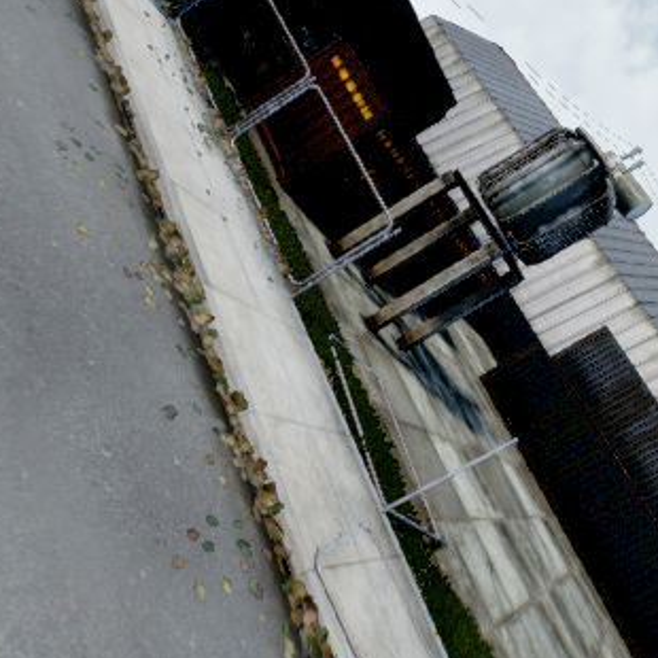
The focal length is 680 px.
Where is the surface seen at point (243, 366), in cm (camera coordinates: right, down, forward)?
(-100, 41, 851)

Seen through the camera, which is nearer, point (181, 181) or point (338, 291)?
point (181, 181)

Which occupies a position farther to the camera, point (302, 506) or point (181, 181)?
point (181, 181)

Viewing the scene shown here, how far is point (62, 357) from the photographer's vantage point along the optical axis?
5959mm

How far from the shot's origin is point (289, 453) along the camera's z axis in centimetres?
837

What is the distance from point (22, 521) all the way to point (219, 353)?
151 inches

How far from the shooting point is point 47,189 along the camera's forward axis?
7117 mm

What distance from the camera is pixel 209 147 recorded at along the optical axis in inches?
469

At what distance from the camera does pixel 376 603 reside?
8294 millimetres

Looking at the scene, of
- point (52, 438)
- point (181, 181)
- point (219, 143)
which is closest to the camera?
point (52, 438)

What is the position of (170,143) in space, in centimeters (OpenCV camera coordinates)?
(-239, -291, 1050)

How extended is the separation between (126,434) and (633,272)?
5823 centimetres

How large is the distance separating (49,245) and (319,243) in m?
9.69

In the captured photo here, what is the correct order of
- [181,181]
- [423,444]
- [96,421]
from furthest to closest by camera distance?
[423,444]
[181,181]
[96,421]

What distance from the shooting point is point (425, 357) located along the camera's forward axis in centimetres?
2029

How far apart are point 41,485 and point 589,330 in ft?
176

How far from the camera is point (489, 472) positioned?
19359mm

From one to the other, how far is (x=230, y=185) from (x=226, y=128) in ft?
5.72

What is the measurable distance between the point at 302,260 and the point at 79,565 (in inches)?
360

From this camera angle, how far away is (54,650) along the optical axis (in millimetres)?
4483

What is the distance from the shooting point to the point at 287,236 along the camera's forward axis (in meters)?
13.8

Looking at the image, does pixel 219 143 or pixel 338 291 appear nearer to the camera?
pixel 219 143

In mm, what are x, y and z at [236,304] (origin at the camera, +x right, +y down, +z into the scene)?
(-1207, -379, 9383)
